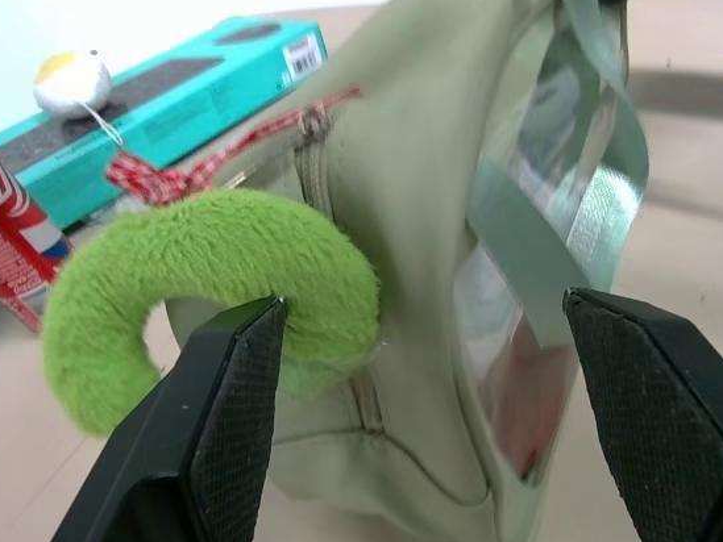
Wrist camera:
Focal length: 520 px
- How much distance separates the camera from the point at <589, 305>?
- 9.3 cm
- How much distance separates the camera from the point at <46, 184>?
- 41.1 cm
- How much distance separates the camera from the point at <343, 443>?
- 14.4 cm
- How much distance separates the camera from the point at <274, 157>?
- 12.4 cm
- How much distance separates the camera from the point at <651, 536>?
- 6.9 cm
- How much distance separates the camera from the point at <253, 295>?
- 10.5 cm
